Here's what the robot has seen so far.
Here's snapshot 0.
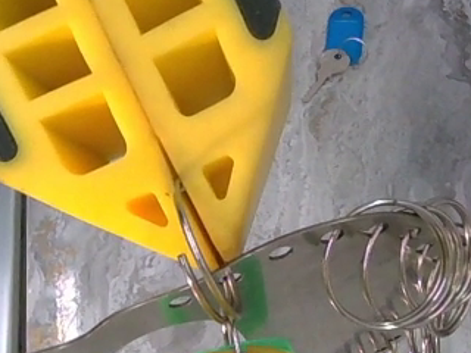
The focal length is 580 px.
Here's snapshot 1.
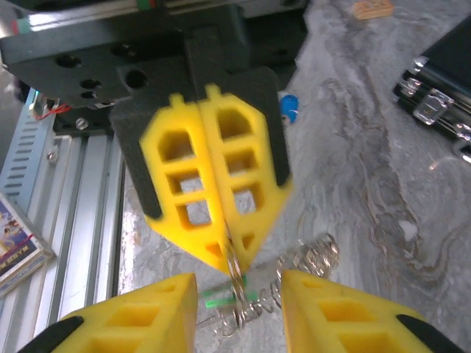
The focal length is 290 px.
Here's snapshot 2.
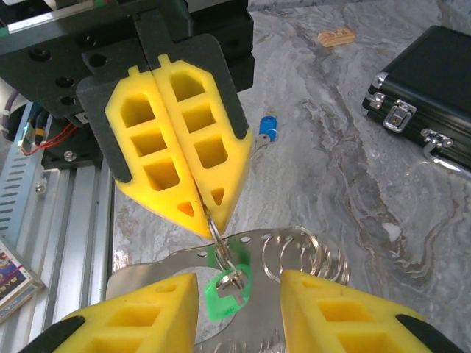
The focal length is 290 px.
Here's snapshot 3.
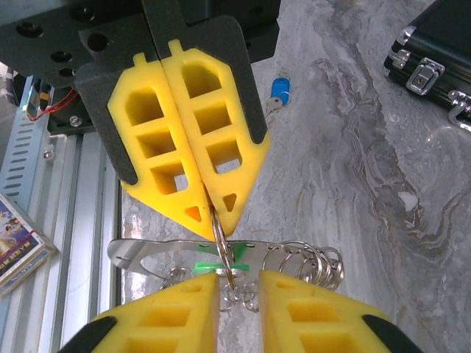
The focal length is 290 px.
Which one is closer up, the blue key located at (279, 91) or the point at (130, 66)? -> point at (130, 66)
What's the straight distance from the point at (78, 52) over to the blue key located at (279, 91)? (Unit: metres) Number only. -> 0.296
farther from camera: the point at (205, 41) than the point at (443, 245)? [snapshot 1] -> Nope
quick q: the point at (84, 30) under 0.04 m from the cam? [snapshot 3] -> Nope
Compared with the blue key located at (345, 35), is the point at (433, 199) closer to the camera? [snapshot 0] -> Yep
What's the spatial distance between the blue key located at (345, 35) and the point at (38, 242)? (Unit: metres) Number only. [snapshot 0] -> 0.216
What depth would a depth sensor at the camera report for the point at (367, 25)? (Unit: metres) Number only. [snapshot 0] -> 0.363
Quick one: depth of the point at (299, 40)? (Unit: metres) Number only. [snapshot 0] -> 0.362
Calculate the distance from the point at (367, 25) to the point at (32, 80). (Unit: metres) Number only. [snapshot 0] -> 0.308
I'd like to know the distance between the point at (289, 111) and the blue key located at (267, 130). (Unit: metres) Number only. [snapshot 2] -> 0.057
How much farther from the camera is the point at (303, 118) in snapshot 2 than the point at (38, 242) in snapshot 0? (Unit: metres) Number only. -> 0.102
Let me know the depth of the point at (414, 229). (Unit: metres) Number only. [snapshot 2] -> 0.308
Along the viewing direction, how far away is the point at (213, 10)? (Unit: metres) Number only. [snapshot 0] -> 0.085
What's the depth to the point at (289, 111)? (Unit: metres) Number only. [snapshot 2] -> 0.417
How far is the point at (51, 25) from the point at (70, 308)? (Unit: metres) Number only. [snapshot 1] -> 0.250
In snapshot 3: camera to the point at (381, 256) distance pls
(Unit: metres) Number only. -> 0.266
